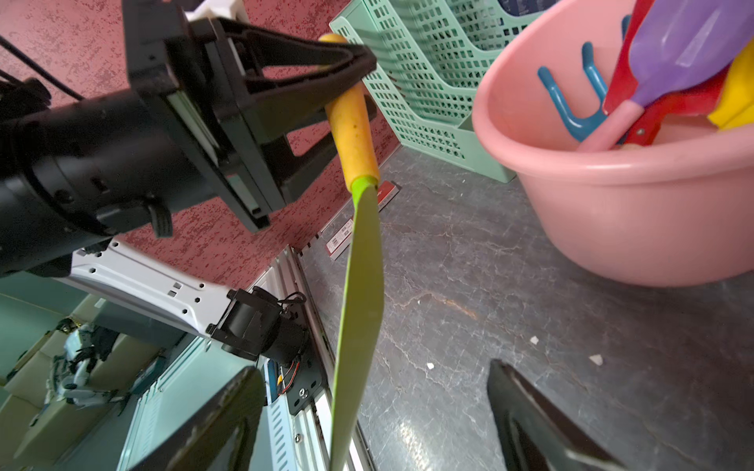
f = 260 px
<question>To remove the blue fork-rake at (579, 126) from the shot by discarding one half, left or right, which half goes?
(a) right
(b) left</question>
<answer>a</answer>
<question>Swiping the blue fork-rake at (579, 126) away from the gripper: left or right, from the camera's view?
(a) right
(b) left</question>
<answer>a</answer>
